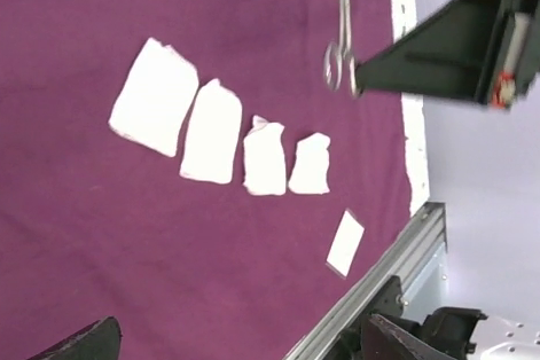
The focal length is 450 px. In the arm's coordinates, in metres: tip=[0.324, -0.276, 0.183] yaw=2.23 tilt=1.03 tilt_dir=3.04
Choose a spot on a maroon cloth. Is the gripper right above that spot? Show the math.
Maroon cloth: at (40, 225)
Spot straight below the gripper: (28, 253)
Offset right in the image ≈ 0.009 m
Offset up in the image ≈ 0.016 m
Image right, in the arm's axes = (cos(yaw), sin(yaw)) = (cos(2.23), sin(2.23)) = (-0.612, 0.790)
Image up, in the arm's axes = (-sin(yaw), cos(yaw)) = (-0.790, -0.612)
Move = offset right × image right + offset up × image up = 0.009 × (-0.612, 0.790) + 0.016 × (-0.790, -0.612) = (-0.018, -0.003) m
New position = tip + move = (0.324, -0.276) + (-0.018, -0.003) = (0.306, -0.279) m
Distance to move = √((-0.018)² + (-0.003)²) = 0.018 m
Lined up (within 0.02 m)? 0.018 < 0.02, so yes
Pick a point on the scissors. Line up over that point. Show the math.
Scissors: at (341, 59)
Spot straight below the gripper: (28, 253)
Offset right in the image ≈ 0.152 m
Offset up in the image ≈ 0.118 m
Image right, in the arm's axes = (cos(yaw), sin(yaw)) = (cos(2.23), sin(2.23)) = (-0.612, 0.790)
Image up, in the arm's axes = (-sin(yaw), cos(yaw)) = (-0.790, -0.612)
Move = offset right × image right + offset up × image up = 0.152 × (-0.612, 0.790) + 0.118 × (-0.790, -0.612) = (-0.186, 0.048) m
New position = tip + move = (0.324, -0.276) + (-0.186, 0.048) = (0.138, -0.228) m
Distance to move = √((-0.186)² + 0.048²) = 0.192 m
Already lined up (within 0.02 m)? 0.192 ≥ 0.02, so no
